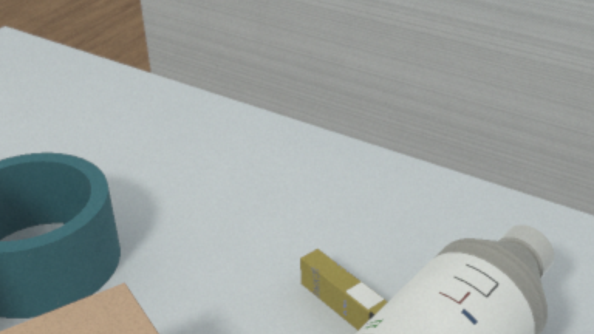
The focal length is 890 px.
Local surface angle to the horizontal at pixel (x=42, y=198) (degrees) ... 90
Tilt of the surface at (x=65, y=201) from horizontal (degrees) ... 90
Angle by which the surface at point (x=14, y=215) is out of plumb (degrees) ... 0
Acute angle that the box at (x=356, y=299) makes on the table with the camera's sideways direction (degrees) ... 52
